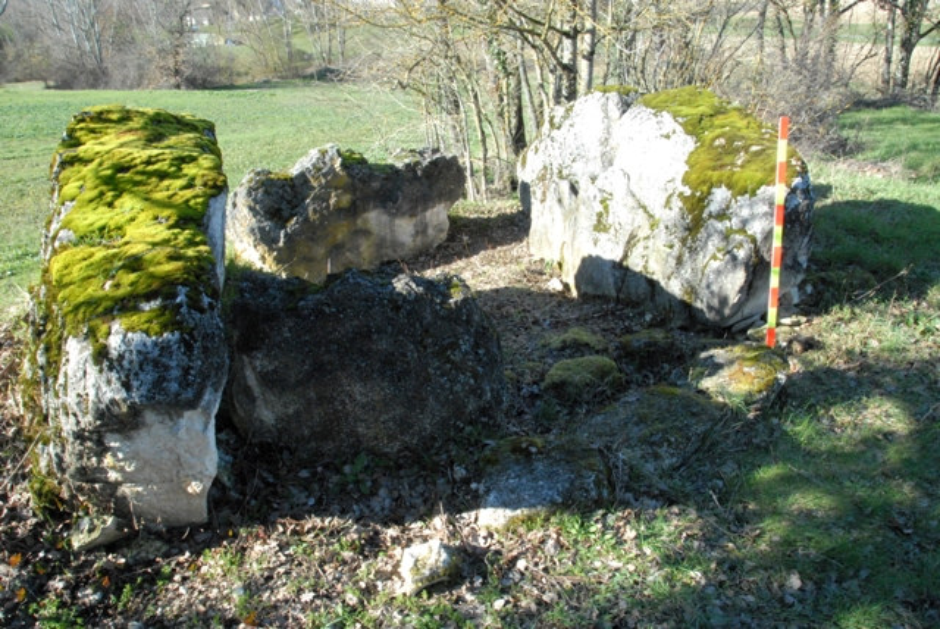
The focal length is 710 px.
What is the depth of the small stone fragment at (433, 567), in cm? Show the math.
Endpoints: (399, 576), (458, 552)
Real size ≈ 32.1 cm
Size in pixels = sqrt((458 - 399)^2 + (576 - 552)^2) = 64 px
Depth = focal length * real size / size in pixels = 710 * 32.1 / 64 = 356.1 cm
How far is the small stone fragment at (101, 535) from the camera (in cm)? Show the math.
Endpoints: (70, 542), (130, 524)
Real size ≈ 32.2 cm
Size in pixels = sqrt((130 - 70)^2 + (542 - 524)^2) = 63 px
Depth = focal length * real size / size in pixels = 710 * 32.2 / 63 = 362.9 cm
